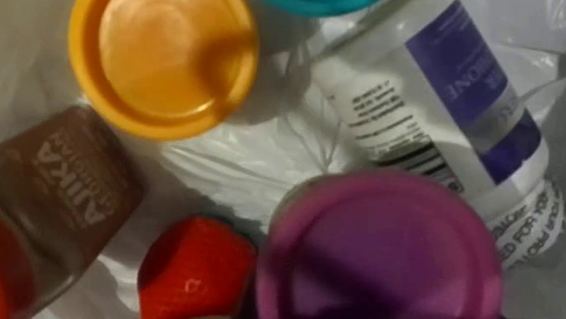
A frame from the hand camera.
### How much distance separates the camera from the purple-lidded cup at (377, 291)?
Approximately 133 mm

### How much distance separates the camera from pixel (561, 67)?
Approximately 219 mm

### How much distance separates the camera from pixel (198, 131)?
Approximately 175 mm

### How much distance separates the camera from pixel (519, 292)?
Approximately 238 mm

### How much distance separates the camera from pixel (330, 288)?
Approximately 133 mm

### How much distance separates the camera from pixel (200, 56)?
Approximately 173 mm

